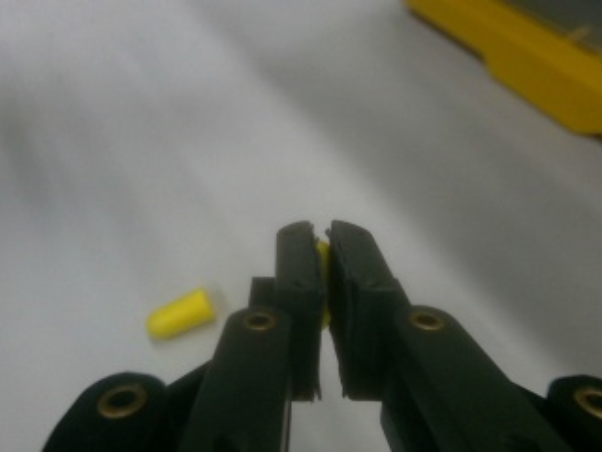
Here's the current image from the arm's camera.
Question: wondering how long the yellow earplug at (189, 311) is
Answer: About 2.5 cm

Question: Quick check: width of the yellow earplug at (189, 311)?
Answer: About 1.1 cm

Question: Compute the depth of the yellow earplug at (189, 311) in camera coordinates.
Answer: About 14.4 cm

